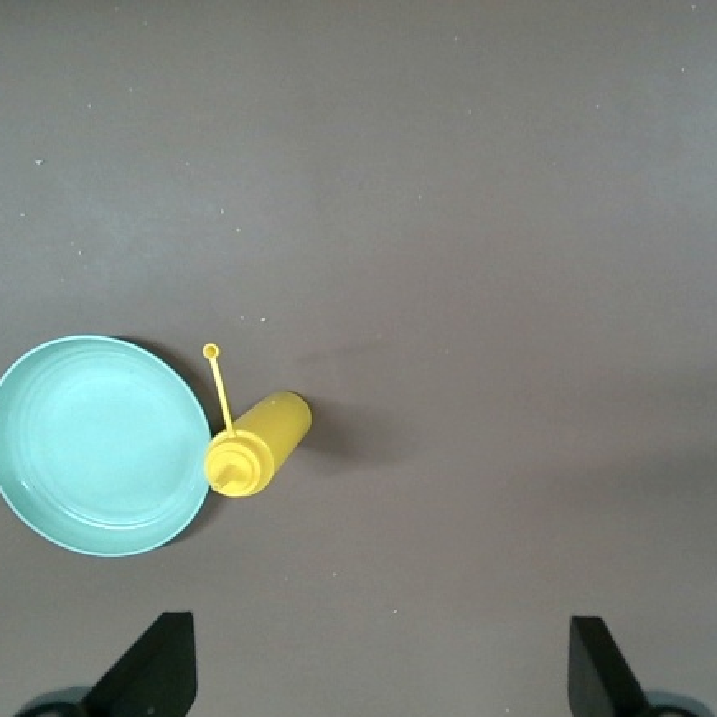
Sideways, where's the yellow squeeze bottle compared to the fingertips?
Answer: Around 10.7cm to the left.
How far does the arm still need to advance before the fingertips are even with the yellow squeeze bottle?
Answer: It's 26.0cm.
